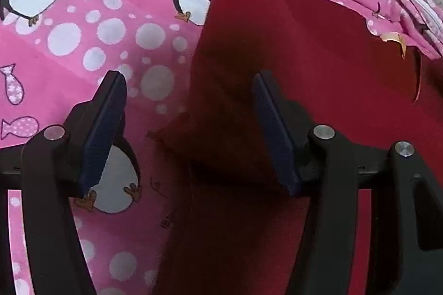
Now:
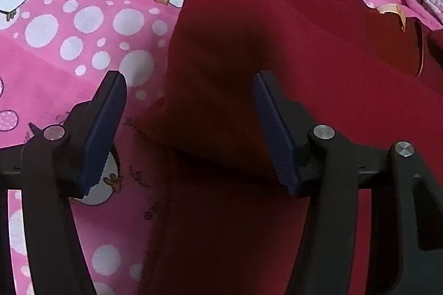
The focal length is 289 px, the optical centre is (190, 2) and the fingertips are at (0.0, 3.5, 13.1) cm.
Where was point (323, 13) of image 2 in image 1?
[330, 38]
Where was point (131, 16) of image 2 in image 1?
[152, 30]
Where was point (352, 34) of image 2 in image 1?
[356, 60]
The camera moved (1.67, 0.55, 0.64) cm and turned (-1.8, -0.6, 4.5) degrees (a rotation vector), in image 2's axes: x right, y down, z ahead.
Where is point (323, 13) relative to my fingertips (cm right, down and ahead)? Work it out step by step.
Same point in image 1: (330, 38)
Lens distortion: too large to triangulate
Estimated depth ≈ 22.6 cm
Right of the camera ≈ 11.3 cm
Down from the camera ≈ 1.0 cm
Offset = (right, down, depth) − fingertips = (11.3, 1.0, 22.6) − (0.0, 3.5, 13.1) = (11.3, -2.5, 9.5) cm
Would closing now pinch that exact spot? no
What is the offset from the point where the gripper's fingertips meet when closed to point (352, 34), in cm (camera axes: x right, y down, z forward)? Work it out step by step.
Same point in image 1: (356, 60)
Lens distortion: too large to triangulate
Estimated depth ≈ 21.8 cm
Right of the camera ≈ 13.9 cm
Down from the camera ≈ 2.8 cm
Offset = (right, down, depth) − fingertips = (13.9, 2.8, 21.8) − (0.0, 3.5, 13.1) = (13.9, -0.7, 8.7) cm
Would closing now pinch that exact spot? no
